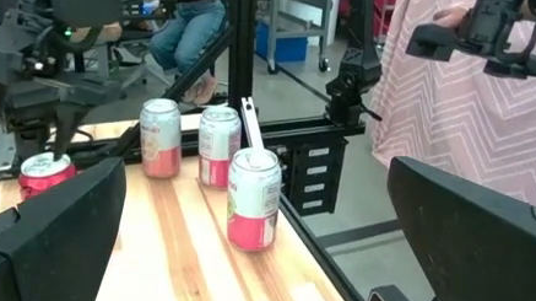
<question>depth of the red can at column 47, row 171
Answer in a sentence.</question>
<answer>The distance between the lens and the red can at column 47, row 171 is 0.457 meters.</answer>
<question>how long is the cola can at column 161, row 118 actually, not in the image
Answer in a sentence.</question>
<answer>In the real world, the longest dimension of the cola can at column 161, row 118 is about 0.132 meters.</answer>
<question>Can you estimate how wide the cola can at column 161, row 118 actually is? Answer in a sentence.</question>
<answer>The width across the cola can at column 161, row 118 works out to 0.063 meters.</answer>
